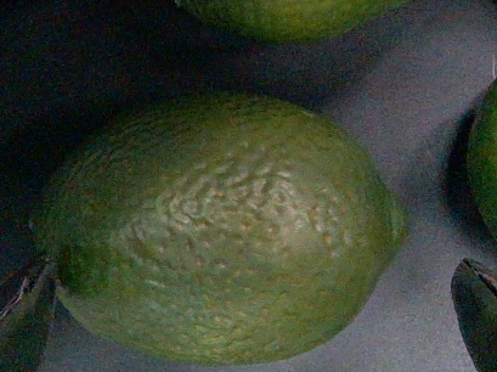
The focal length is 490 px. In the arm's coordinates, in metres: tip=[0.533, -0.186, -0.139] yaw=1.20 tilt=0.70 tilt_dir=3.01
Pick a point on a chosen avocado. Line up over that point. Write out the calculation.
Chosen avocado: at (220, 225)
Spot straight below the gripper: (252, 273)
Error right in the picture ≈ -0.006 m
Error up in the picture ≈ 0.010 m
Picture right, in the arm's axes = (cos(yaw), sin(yaw)) = (cos(1.20), sin(1.20)) = (0.362, 0.932)
Picture up, in the arm's axes = (-sin(yaw), cos(yaw)) = (-0.932, 0.362)
Move = error right · picture right + error up · picture up = -0.006 · (0.362, 0.932) + 0.010 · (-0.932, 0.362) = (-0.011, -0.002) m
New position = tip + move = (0.533, -0.186) + (-0.011, -0.002) = (0.522, -0.188) m
Distance to move = √((-0.011)² + (-0.002)²) = 0.011 m
Already lined up (within 0.02 m)? 0.011 < 0.02, so yes
